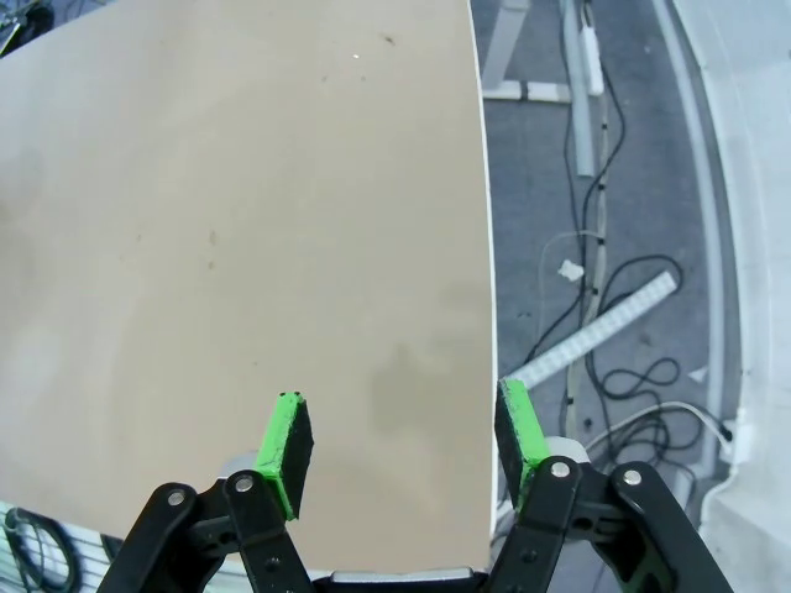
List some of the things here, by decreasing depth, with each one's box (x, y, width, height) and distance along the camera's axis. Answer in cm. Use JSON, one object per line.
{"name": "white power strip", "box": [580, 25, 24, 71], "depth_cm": 118.0}
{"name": "black cable", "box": [611, 409, 92, 54], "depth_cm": 117.5}
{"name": "black cable", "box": [585, 254, 98, 207], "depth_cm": 117.5}
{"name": "white power strip", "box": [507, 272, 170, 116], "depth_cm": 117.3}

